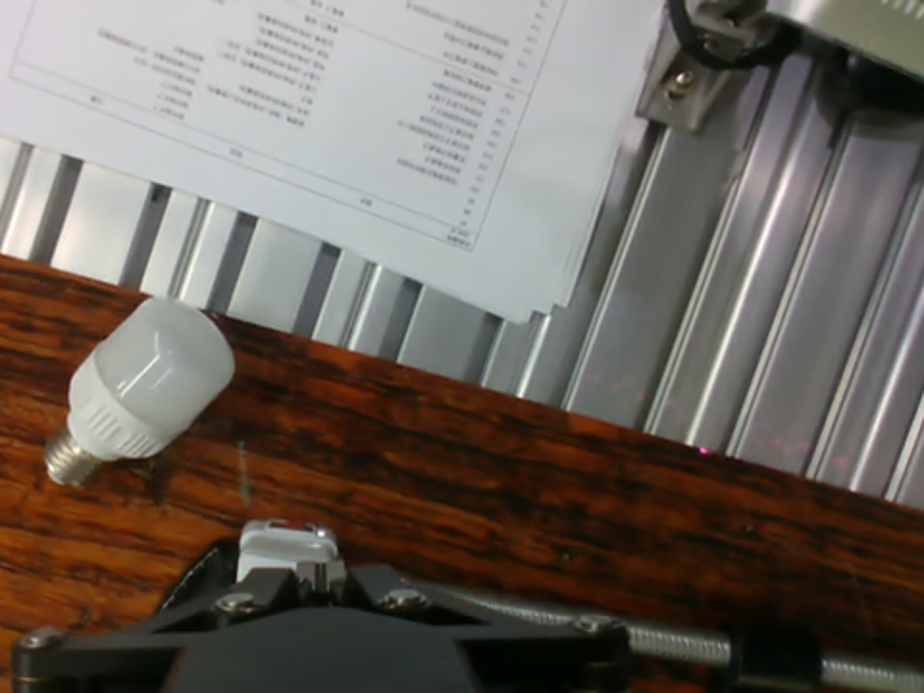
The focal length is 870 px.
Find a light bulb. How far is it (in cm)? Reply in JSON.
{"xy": [151, 376], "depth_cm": 33.3}
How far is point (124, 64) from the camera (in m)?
0.376
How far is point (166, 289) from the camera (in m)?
0.383
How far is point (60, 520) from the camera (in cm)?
38.5
